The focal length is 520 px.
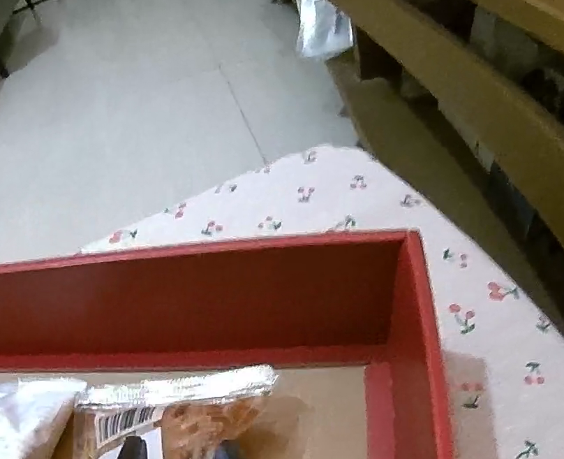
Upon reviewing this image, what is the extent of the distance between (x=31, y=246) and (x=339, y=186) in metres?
0.628

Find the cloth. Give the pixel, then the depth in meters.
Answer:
(558, 404), 0.198 meters

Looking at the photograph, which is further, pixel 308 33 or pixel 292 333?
pixel 308 33

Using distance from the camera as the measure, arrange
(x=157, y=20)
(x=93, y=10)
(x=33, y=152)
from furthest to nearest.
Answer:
1. (x=93, y=10)
2. (x=157, y=20)
3. (x=33, y=152)

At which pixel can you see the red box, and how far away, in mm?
[132, 258], 189 mm

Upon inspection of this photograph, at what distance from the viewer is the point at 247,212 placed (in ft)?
0.990

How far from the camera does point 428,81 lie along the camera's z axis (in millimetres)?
414

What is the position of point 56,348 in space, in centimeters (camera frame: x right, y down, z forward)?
(-10.9, 5.6, 23.0)

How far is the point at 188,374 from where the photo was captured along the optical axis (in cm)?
22.3

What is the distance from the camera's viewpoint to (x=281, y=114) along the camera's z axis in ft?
3.005

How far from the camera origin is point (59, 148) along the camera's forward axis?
3.187 ft

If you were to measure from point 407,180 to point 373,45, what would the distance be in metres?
0.222

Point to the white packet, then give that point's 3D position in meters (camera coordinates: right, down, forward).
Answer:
(27, 411), at (-0.106, 0.075, 0.189)

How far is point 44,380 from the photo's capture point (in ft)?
0.688

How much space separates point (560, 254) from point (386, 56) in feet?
1.186

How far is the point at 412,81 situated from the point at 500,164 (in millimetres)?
344

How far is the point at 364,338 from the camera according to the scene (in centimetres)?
21.6

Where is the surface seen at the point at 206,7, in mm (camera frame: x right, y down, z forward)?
(-192, -666, 1442)

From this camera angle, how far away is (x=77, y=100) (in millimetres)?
1117

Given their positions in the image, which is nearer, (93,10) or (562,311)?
(562,311)
